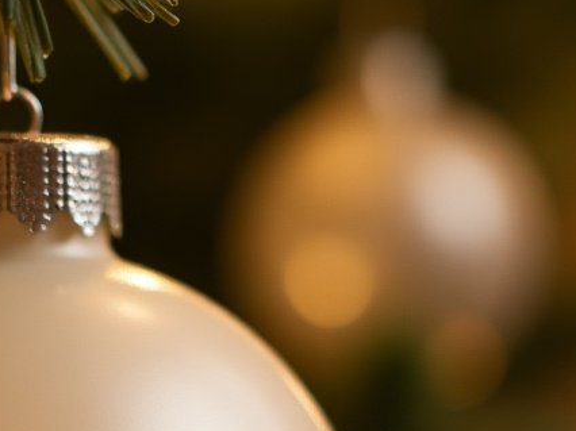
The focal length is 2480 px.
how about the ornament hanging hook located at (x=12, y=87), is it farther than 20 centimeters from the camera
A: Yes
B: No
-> A: Yes
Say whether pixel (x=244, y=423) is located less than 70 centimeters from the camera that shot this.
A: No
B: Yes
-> B: Yes
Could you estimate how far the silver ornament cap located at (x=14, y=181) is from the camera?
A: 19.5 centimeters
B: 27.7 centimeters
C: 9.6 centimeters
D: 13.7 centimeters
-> B: 27.7 centimeters
